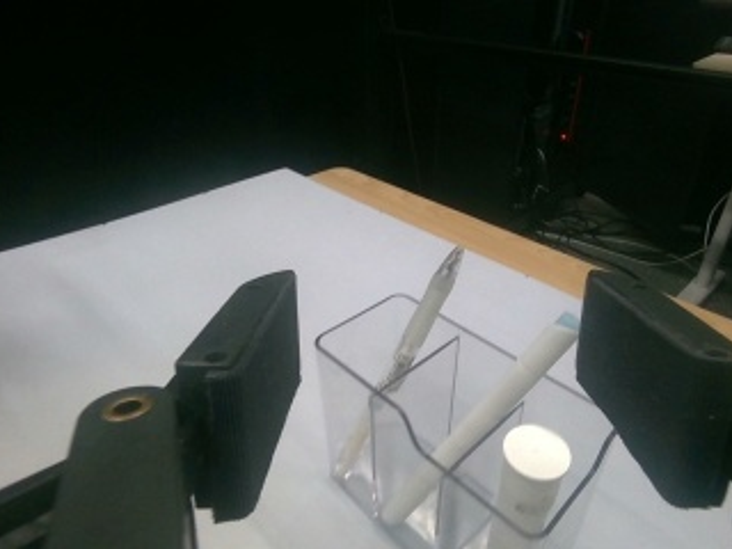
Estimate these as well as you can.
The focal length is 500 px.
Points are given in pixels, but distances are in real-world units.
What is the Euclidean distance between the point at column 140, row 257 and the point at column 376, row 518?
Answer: 37.0 centimetres
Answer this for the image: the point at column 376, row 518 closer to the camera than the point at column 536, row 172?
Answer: yep
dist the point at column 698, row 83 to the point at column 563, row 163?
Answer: 120.7 centimetres
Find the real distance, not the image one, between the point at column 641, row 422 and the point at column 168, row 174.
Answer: 113.7 centimetres
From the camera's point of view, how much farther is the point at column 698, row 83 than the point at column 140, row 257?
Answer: 41.5 centimetres
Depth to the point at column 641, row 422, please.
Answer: 8.0 centimetres
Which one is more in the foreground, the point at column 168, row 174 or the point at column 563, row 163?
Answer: the point at column 168, row 174
